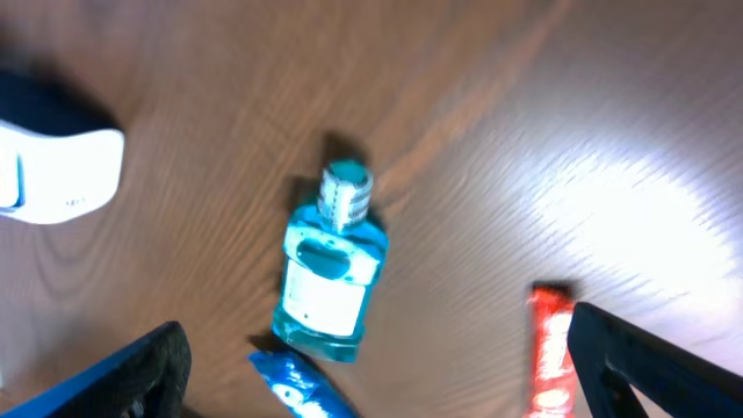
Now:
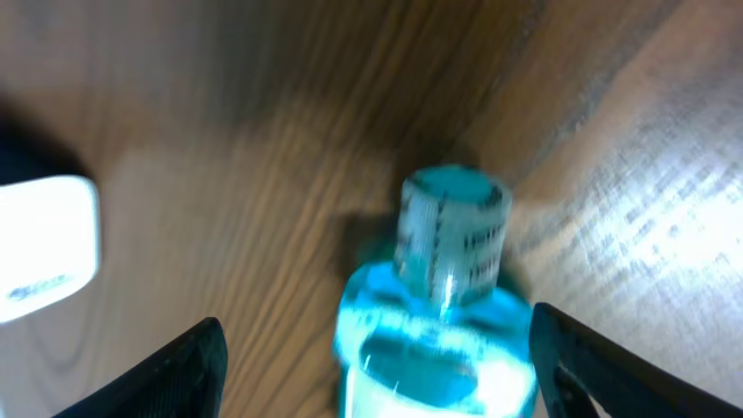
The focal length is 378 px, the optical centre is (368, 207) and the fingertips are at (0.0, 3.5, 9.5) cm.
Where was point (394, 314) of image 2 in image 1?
[314, 232]
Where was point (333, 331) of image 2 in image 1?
[283, 240]
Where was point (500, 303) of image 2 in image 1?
[366, 229]
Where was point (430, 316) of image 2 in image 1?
[331, 234]
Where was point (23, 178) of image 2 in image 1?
[81, 130]
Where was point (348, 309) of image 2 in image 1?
[293, 228]
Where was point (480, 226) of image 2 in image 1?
[354, 194]
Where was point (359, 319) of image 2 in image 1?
[296, 234]
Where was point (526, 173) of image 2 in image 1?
[385, 169]
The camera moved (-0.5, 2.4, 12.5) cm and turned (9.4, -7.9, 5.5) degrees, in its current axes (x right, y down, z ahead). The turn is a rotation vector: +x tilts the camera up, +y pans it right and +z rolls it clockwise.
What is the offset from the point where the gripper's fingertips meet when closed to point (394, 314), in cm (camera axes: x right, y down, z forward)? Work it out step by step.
Same point in image 1: (314, 232)
Lens distortion: small
Corrected for the turn = (314, 232) rotated by (-9.4, 7.9, -5.5) degrees = (372, 298)
Disparity in x = 372 − 394 = -22 px
Pixels from centre = 372 − 368 = 4 px
Depth = (focal length × move right − pixels from centre × move ahead) ÷ disparity = (378 × (-0.5) − 4 × 12.5) ÷ (-22) = (-189 − 50) ÷ (-22) = -239 ÷ (-22) = 10.9 cm
Right of the camera = (x − centre x) × depth ÷ focal length = (394 − 368) × 10.9 ÷ 378 = 0.7 cm
Down from the camera = (y − centre y) × depth ÷ focal length = (314 − 207) × 10.9 ÷ 378 = 3.1 cm
From the fingertips = (right, down, depth) − fingertips = (0.7, 3.1, 10.9) − (0.0, 3.5, 9.5) = (0.7, -0.4, 1.4) cm
Would the fingertips close on that exact spot? maybe
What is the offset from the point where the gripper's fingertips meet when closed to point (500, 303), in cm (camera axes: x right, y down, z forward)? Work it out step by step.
Same point in image 1: (366, 229)
Lens distortion: small
Corrected for the turn = (366, 229) rotated by (-9.4, 7.9, -5.5) degrees = (424, 290)
Disparity in x = 424 − 500 = -76 px
Pixels from centre = 424 − 368 = 56 px
Depth = (focal length × move right − pixels from centre × move ahead) ÷ disparity = (378 × (-0.5) − 56 × 12.5) ÷ (-76) = (-189 − 700) ÷ (-76) = -889 ÷ (-76) = 11.7 cm
Right of the camera = (x − centre x) × depth ÷ focal length = (500 − 368) × 11.7 ÷ 378 = 4.1 cm
Down from the camera = (y − centre y) × depth ÷ focal length = (303 − 207) × 11.7 ÷ 378 = 3.0 cm
From the fingertips = (right, down, depth) − fingertips = (4.1, 3.0, 11.7) − (0.0, 3.5, 9.5) = (4.1, -0.5, 2.2) cm
Would the fingertips close on that exact spot? no
